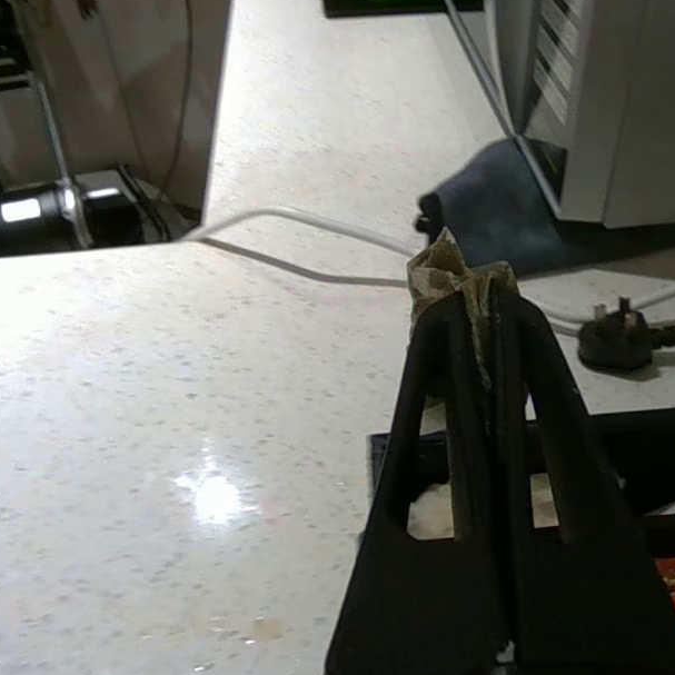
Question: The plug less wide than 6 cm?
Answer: Yes

